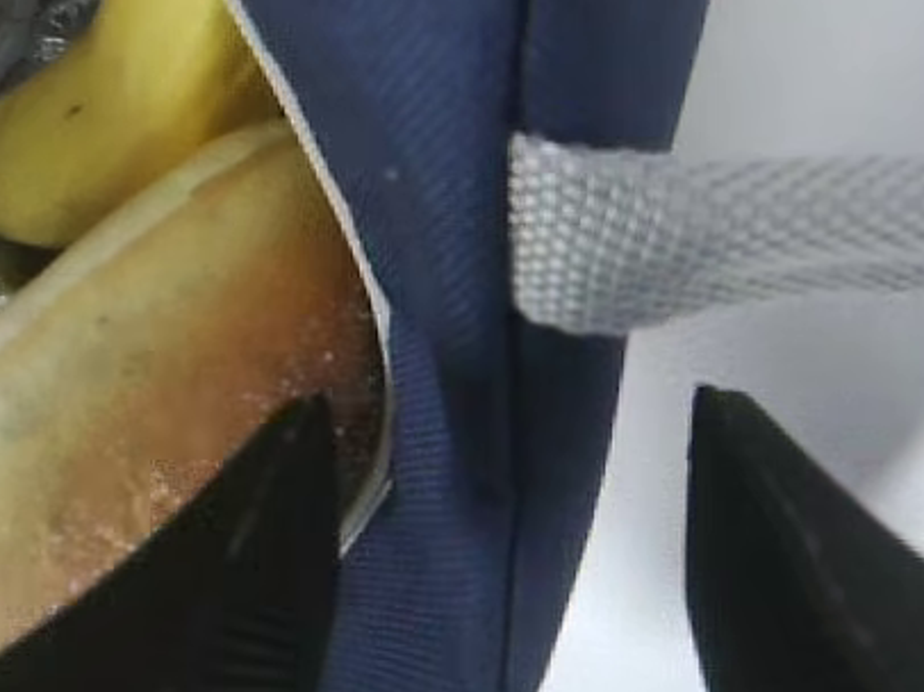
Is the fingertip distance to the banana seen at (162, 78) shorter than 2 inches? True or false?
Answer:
false
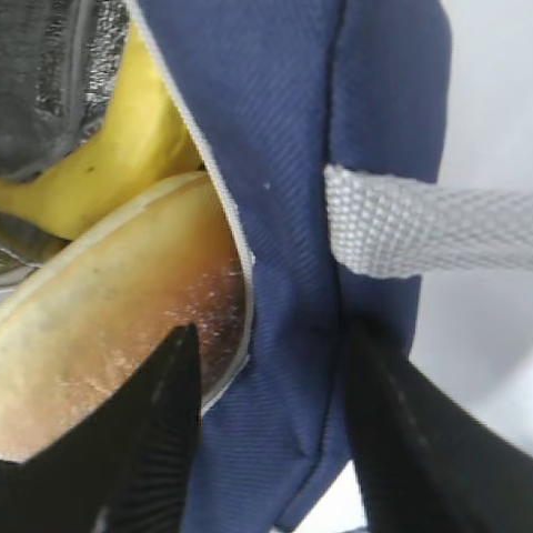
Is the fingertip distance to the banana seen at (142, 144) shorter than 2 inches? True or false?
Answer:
false
